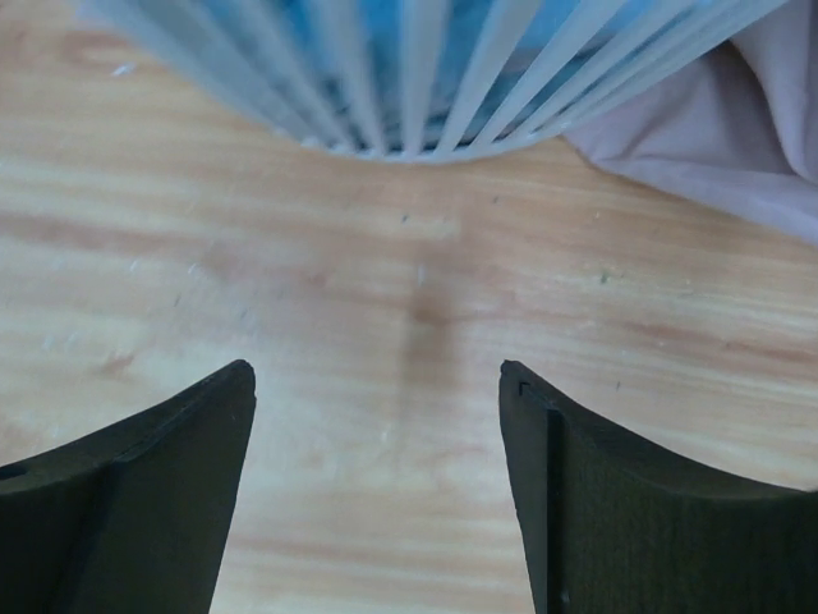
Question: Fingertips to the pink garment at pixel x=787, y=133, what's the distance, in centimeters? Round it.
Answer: 19

